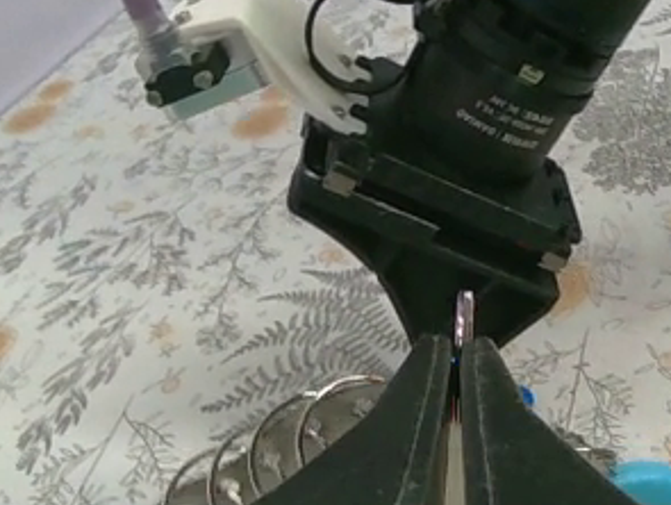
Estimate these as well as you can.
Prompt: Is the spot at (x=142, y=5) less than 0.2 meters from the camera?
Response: no

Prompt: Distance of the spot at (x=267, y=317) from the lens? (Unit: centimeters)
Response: 46.4 centimeters

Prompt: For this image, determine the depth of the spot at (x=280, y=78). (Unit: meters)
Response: 0.281 meters

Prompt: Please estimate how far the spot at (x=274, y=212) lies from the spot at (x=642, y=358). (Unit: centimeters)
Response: 24.1 centimeters

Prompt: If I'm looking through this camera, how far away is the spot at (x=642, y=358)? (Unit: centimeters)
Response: 37.5 centimeters

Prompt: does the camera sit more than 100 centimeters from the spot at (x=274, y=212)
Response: no

